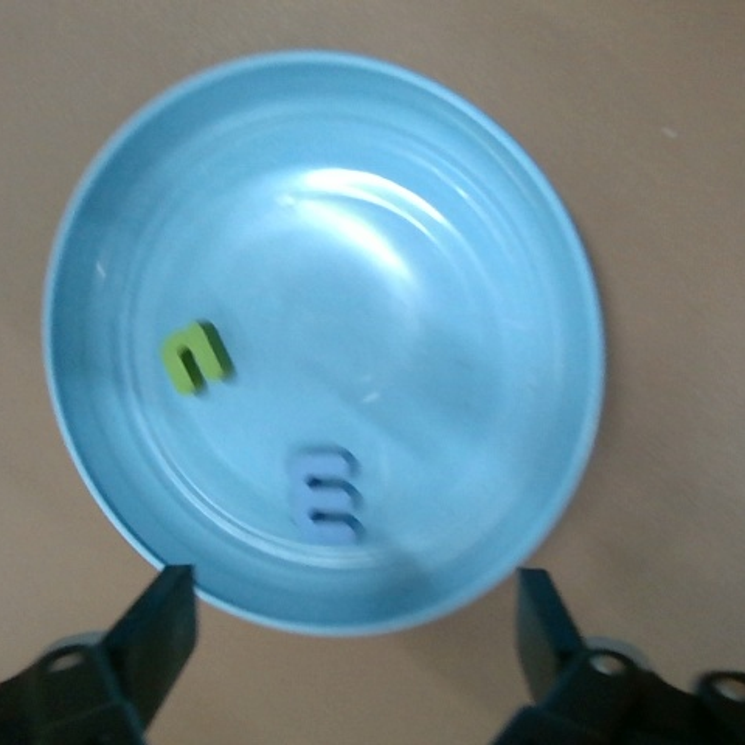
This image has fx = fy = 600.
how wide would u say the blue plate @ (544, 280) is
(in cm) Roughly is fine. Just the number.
20
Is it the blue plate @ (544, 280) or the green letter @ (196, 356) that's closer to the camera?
blue plate
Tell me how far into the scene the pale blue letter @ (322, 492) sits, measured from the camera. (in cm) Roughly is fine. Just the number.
23
